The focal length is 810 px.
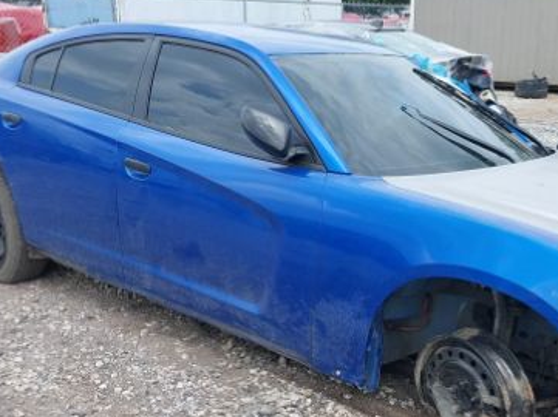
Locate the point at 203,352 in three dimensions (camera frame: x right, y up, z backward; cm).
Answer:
(-37, -72, -405)

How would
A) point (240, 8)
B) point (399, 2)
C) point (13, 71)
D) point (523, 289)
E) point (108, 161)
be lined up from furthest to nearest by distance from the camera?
point (399, 2) → point (240, 8) → point (13, 71) → point (108, 161) → point (523, 289)

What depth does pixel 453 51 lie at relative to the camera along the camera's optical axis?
12.7 meters

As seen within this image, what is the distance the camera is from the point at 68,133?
4234 millimetres

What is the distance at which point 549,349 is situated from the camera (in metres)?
3.04

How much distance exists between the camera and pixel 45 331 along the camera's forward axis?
4.37 metres

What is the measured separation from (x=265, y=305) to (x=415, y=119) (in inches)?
43.0

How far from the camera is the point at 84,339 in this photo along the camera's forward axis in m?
4.27

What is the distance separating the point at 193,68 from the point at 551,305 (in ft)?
6.74

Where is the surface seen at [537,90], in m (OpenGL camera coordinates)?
(5.72, 2.63, -17.71)

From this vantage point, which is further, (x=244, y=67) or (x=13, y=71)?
(x=13, y=71)

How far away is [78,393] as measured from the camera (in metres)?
3.69

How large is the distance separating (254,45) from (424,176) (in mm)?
1029

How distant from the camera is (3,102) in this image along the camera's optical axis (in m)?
4.67

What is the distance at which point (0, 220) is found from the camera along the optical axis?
194 inches

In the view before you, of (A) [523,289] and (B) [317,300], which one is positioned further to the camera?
(B) [317,300]

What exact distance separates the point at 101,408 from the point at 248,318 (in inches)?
28.8

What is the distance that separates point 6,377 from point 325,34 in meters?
2.36

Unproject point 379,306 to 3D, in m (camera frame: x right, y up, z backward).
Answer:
(0.39, -0.38, -3.08)

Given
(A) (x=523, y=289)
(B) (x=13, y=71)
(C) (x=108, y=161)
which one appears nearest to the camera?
(A) (x=523, y=289)

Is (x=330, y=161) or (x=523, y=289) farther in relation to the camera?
(x=330, y=161)

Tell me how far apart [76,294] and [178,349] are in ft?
3.52

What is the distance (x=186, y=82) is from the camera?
12.8ft
